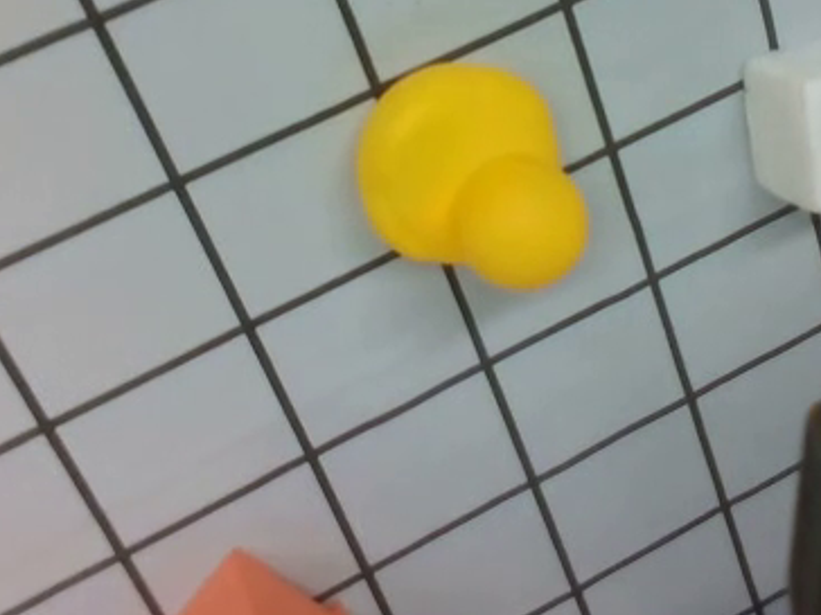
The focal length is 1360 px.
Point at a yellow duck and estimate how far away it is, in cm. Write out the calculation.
Pixel: (468, 185)
Opposite edges: (423, 71), (506, 288)
Apparent size = sqrt((506 - 423)^2 + (288 - 71)^2) = 232 px
True size: about 6.3 cm
Distance = focal length * true size / apparent size = 1360 * 6.3 / 232 = 36.9 cm
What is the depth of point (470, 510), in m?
0.437
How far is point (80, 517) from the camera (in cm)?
38.5
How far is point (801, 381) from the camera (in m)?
0.473
